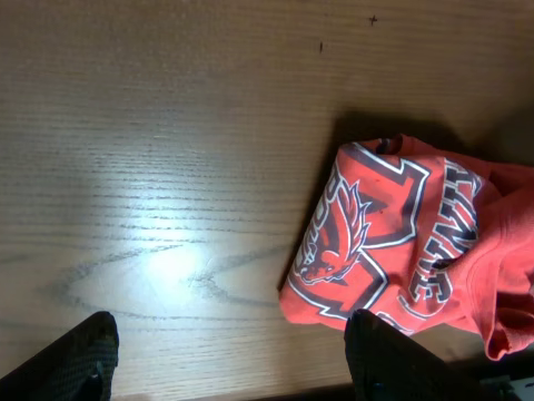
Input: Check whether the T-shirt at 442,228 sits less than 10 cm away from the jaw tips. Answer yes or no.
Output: No
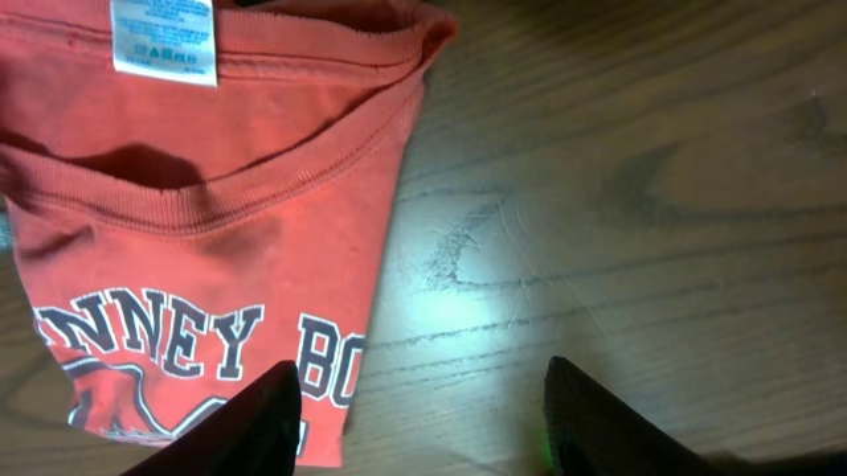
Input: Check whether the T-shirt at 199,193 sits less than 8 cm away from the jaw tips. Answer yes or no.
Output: No
